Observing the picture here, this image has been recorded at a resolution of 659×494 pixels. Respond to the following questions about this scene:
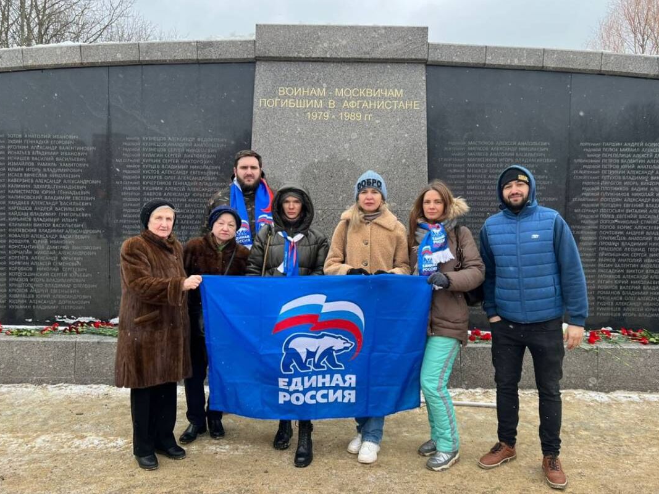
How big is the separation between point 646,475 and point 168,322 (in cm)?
361

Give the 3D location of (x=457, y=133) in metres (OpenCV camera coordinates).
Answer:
(1.54, -1.36, 5.87)

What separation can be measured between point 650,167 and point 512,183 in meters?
3.47

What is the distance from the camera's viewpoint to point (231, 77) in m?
5.88

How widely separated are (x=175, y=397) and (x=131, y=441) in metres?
0.67

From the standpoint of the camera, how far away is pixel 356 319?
3.65 metres

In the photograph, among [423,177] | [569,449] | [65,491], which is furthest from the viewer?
[423,177]

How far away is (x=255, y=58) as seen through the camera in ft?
19.0

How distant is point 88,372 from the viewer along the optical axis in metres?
5.28

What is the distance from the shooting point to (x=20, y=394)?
5022 millimetres

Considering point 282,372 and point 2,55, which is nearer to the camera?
point 282,372

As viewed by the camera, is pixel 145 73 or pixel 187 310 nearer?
pixel 187 310

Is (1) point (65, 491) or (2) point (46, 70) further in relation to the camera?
(2) point (46, 70)

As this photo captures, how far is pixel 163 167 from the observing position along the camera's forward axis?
19.4ft

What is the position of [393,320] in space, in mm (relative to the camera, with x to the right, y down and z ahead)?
(472, 542, 3639)

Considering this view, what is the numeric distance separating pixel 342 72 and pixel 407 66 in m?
0.76

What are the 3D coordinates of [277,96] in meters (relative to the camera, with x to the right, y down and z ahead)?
(-0.61, -1.75, 5.74)

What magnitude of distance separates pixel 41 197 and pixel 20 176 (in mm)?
355

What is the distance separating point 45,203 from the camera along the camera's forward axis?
5903 mm

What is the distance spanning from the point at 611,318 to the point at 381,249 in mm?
3818

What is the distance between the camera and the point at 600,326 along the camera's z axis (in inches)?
234

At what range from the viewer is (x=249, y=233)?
15.5 feet

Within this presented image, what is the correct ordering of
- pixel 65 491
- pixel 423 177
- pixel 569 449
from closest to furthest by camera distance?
pixel 65 491 < pixel 569 449 < pixel 423 177
